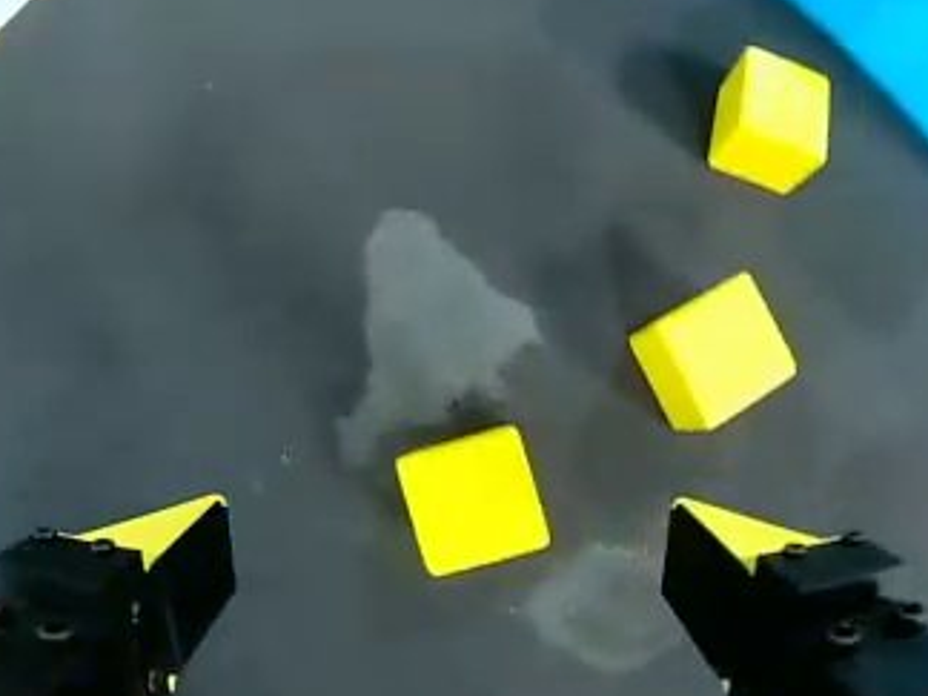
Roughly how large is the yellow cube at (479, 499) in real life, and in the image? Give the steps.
True size ~ 3.0 cm
Opposite edges: (413, 519), (534, 483)
Size in pixels = sqrt((534 - 413)**2 + (519 - 483)**2) = 126 px
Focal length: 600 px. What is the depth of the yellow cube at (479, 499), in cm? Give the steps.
Distance from the camera = focal length * true size / size in pixels = 600 * 3.0 / 126 = 14.3 cm
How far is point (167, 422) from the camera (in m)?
0.175
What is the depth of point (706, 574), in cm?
9.4
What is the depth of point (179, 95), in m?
0.201
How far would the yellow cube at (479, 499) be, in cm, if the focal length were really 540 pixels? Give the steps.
Distance from the camera = focal length * true size / size in pixels = 540 * 3.0 / 126 = 12.9 cm
